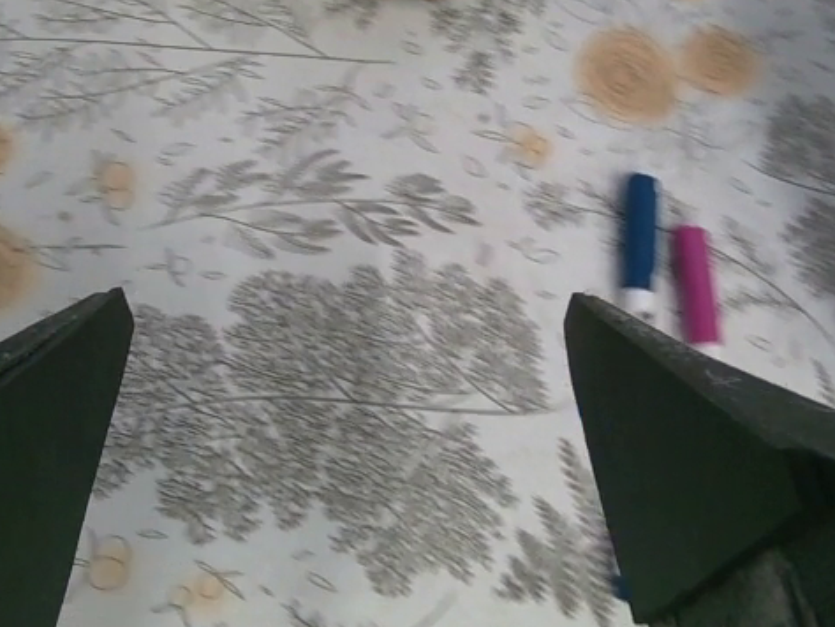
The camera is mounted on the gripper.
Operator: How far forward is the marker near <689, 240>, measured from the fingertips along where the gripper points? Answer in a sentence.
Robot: Projected onto the approach axis, the distance from the fingertips to the marker near <689, 240> comes to 8.4 cm.
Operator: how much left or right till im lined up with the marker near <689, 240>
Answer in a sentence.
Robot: With respect to the gripper tips, the lateral displacement of the marker near <689, 240> is 12.1 cm to the right.
